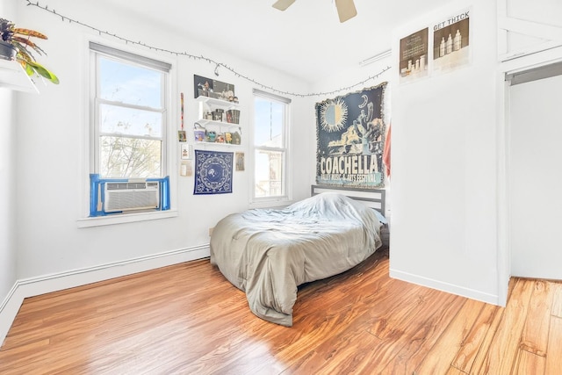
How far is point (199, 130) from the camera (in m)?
3.16
